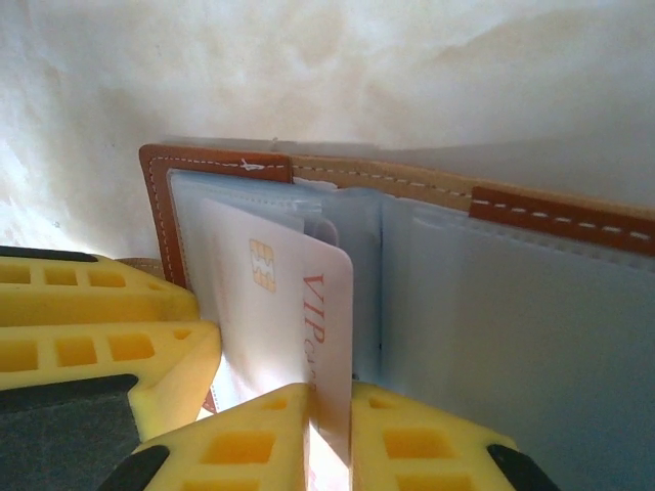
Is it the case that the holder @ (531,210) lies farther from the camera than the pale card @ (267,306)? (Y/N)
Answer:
N
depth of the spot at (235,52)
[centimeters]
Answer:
9.3cm
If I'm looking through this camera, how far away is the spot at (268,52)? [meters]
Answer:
0.088m
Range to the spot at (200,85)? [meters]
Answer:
0.103m
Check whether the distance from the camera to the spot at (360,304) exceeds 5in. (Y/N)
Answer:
N
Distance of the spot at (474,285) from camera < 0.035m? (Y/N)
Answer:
N
